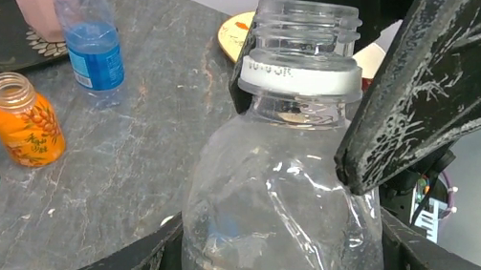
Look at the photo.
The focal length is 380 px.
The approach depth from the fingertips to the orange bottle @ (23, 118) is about 22 centimeters.
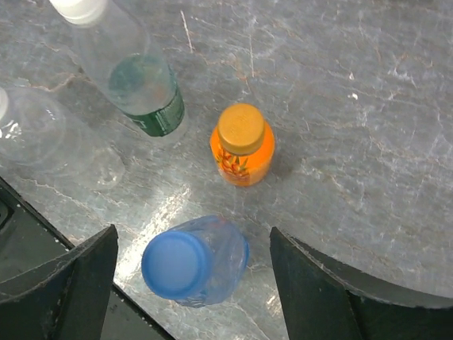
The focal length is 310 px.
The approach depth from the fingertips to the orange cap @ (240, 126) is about 13 centimeters.
